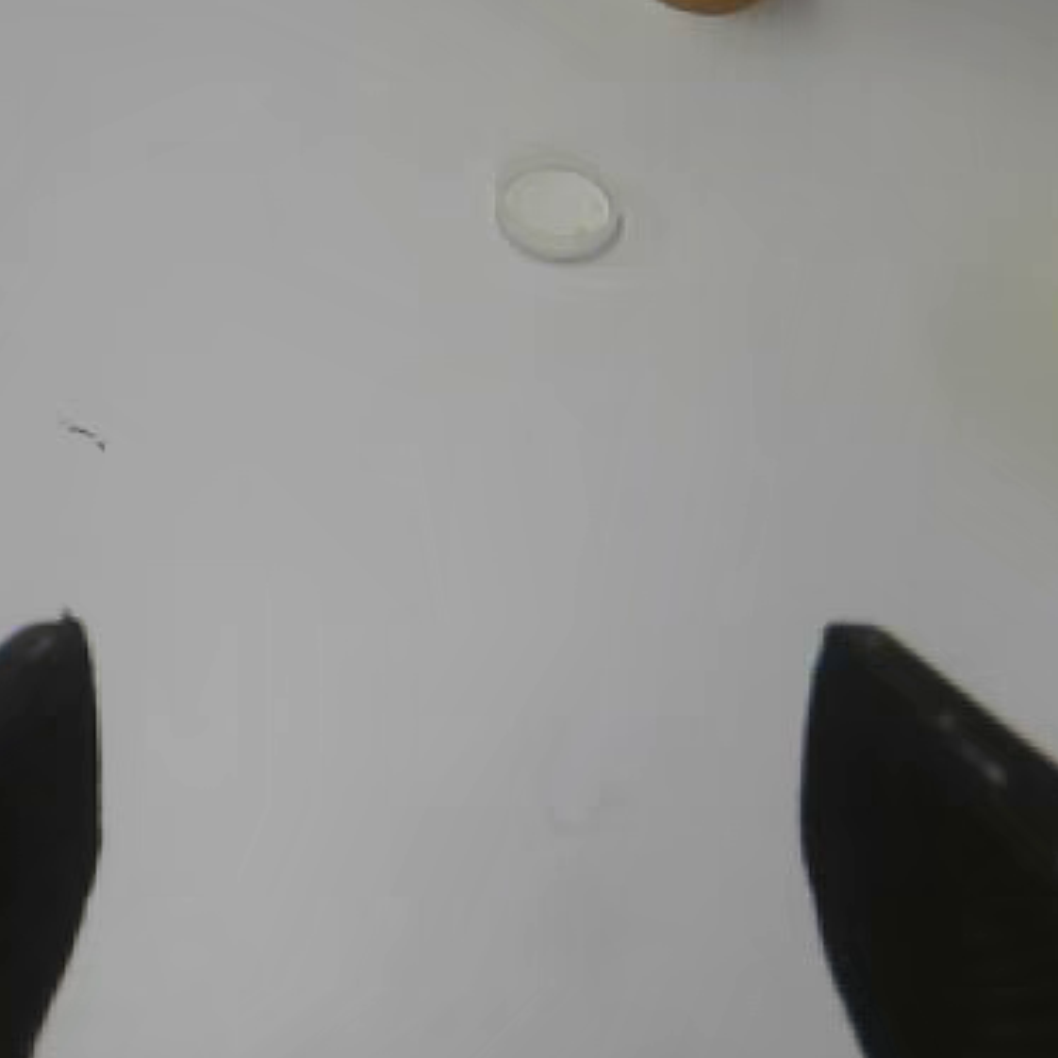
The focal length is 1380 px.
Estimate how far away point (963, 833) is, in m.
0.09
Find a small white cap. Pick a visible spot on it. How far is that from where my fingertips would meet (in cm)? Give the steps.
Where the fingertips would meet: pixel (453, 734), depth ≈ 12.0 cm
Small white cap: pixel (553, 207), depth ≈ 44.0 cm
Forward = object depth - fingertip depth = 44.0 - 12.0 = 32.0 cm
Right of the fingertips ≈ 3.7 cm
Down from the fingertips ≈ -8.0 cm
Total distance = √(forward² + right² + down²) = √(32.0² + 3.7² + (-8.0)²) = 33.2 cm
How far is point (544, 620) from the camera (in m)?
0.36
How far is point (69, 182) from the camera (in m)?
0.43
